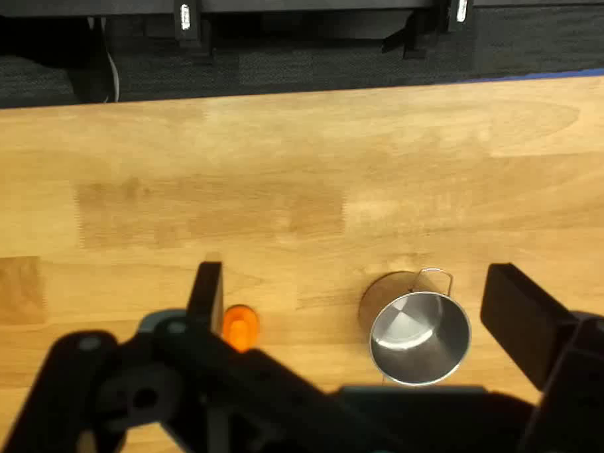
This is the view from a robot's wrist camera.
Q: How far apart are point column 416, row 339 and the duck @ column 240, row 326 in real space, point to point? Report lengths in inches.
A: 7.4 inches
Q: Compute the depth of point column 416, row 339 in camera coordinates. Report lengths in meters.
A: 0.525 meters
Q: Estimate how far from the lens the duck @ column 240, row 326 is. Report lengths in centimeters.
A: 47.7 centimeters
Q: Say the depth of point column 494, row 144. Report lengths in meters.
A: 0.491 meters
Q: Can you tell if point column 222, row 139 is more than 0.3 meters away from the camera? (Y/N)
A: Y
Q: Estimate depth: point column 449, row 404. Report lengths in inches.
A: 3.7 inches
